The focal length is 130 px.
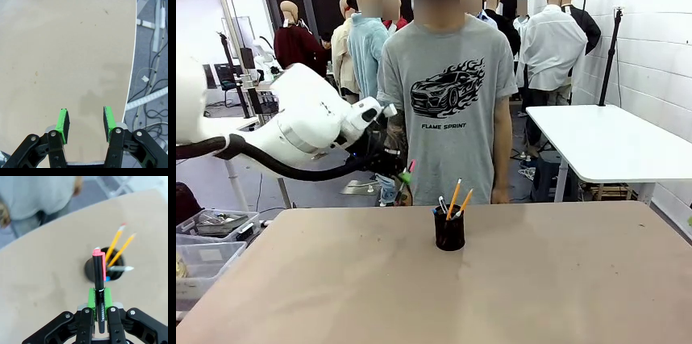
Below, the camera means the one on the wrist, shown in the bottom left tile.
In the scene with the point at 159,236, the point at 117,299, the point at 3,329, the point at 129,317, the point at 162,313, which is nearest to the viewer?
the point at 129,317

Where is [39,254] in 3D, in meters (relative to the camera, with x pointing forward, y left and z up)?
(0.353, 0.128, 0.017)

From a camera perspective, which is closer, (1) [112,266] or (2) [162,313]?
(1) [112,266]

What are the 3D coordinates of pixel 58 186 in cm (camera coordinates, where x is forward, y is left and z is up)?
(42.2, 10.3, 27.9)

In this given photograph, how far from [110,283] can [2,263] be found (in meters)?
0.336

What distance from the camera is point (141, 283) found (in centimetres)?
41.8

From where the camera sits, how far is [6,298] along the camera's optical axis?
0.991 ft

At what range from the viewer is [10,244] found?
335 millimetres

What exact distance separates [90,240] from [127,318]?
12.90 inches

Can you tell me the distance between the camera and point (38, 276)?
13.40 inches

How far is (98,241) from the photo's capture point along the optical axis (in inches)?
16.09

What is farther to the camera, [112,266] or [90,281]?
[90,281]

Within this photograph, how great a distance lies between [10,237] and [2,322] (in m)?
1.105

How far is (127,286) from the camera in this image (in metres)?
0.402

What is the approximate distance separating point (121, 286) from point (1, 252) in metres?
0.393

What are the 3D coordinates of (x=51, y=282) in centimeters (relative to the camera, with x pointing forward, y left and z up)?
(34.6, 9.1, -6.3)

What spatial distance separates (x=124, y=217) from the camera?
0.458m

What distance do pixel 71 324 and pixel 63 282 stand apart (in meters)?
0.262

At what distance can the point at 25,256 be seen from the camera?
1.117 ft

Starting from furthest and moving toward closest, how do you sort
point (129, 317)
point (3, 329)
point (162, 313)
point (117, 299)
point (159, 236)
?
1. point (159, 236)
2. point (162, 313)
3. point (117, 299)
4. point (3, 329)
5. point (129, 317)

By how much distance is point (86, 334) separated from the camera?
0.079 meters

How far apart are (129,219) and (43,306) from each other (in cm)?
43.1
